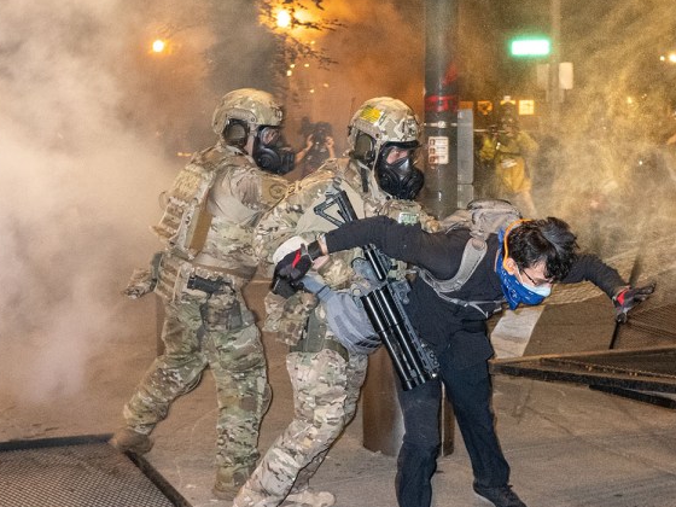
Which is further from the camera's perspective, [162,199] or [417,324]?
[162,199]

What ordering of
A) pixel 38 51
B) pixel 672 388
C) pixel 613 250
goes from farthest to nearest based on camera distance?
pixel 613 250, pixel 38 51, pixel 672 388

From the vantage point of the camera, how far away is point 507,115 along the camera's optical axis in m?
21.1

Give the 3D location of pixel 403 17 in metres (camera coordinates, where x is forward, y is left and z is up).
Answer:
(18.15, -1.04, 3.75)

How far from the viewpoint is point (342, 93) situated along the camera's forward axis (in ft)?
65.2

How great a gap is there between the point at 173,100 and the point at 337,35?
22.2 ft

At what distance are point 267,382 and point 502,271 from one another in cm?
146

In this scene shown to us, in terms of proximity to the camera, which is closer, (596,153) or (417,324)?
(417,324)

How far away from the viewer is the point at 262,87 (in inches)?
487

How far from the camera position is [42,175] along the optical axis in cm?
841

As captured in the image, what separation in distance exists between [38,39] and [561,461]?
5.02 metres

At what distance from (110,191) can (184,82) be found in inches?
135

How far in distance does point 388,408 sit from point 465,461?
1.50 feet

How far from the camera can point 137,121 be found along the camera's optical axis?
419 inches

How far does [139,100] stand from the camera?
10897mm

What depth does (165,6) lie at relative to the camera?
10.1 m

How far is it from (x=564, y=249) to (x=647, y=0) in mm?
15901

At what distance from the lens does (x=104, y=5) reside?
9083mm

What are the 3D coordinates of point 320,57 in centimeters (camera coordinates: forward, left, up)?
(1216, 19, 209)

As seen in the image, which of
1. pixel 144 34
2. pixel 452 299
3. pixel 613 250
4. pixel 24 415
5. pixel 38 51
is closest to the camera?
pixel 452 299

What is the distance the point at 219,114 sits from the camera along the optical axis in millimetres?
5016

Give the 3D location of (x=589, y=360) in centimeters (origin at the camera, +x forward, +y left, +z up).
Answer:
(425, -94, -40)

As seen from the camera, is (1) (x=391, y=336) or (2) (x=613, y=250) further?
(2) (x=613, y=250)
